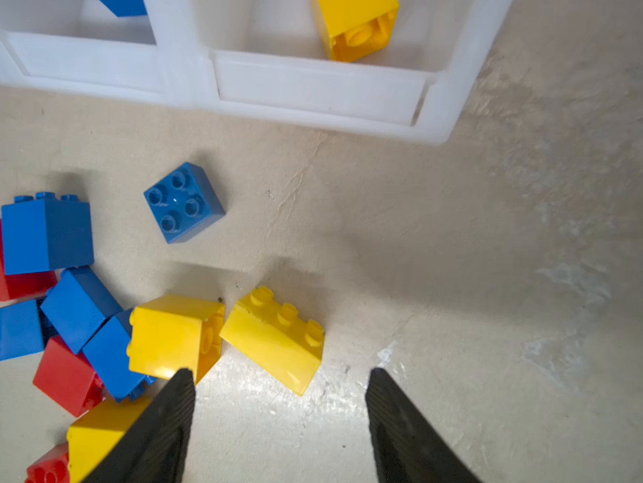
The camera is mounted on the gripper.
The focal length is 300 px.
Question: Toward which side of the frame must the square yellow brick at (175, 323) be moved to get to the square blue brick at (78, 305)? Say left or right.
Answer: left

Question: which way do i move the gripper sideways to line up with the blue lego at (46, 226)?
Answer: left

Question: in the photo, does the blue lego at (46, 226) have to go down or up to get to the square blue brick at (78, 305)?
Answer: down

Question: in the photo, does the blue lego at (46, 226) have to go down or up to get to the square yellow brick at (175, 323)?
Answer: down

